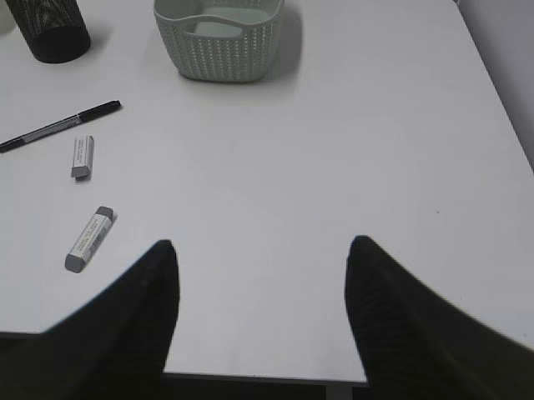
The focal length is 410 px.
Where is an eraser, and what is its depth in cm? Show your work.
Location: (98, 225)
Edges: (70, 270), (110, 208)
Apparent size = sqrt((110 - 70)**2 + (270 - 208)**2) = 74 px
Real size ~ 6.5 cm
Distance = focal length * real size / apparent size = 410 * 6.5 / 74 = 36.0 cm
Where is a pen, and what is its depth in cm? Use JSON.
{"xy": [103, 110], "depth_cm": 49.0}
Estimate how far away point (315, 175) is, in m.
0.440
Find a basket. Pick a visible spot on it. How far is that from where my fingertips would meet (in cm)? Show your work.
Where the fingertips would meet: pixel (264, 270), depth ~ 12.1 cm
Basket: pixel (219, 41), depth ~ 46.8 cm
Ahead = object depth - fingertip depth = 46.8 - 12.1 = 34.7 cm
Right of the fingertips ~ -5.5 cm
Down from the fingertips ~ -18.9 cm
Total distance = sqrt(ahead**2 + right**2 + down**2) = sqrt(34.7**2 + (-5.5)**2 + (-18.9)**2) = 39.9 cm
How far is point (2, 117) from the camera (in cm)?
48.8
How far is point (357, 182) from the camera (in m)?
0.434
